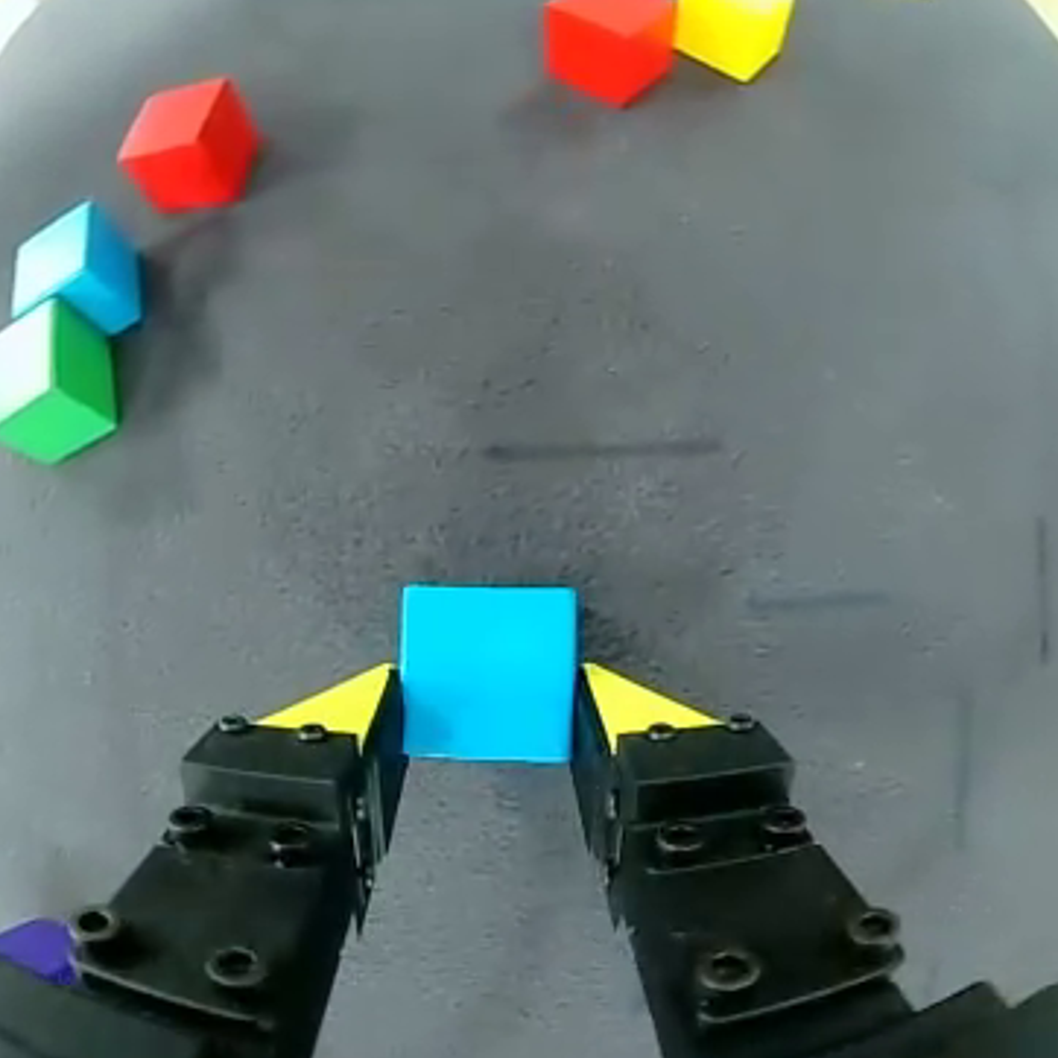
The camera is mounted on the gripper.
[request] Does the light blue cube have a width larger than 60 millimeters?
[reply] no
[request] Camera-to-light blue cube range?
[reply] 94 millimeters
